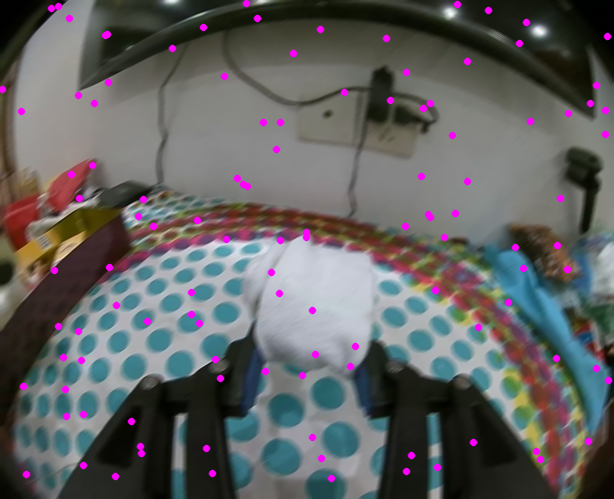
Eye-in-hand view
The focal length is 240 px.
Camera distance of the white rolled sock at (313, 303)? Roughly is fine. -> 9cm
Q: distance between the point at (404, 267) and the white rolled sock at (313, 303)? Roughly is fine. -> 21cm
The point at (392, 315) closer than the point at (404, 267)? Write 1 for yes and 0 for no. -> 1
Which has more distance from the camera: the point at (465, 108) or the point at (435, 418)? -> The point at (465, 108)
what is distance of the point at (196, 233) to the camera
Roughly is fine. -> 31cm
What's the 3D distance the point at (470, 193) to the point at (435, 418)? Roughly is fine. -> 32cm
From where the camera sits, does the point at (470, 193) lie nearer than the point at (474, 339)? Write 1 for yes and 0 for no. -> 0
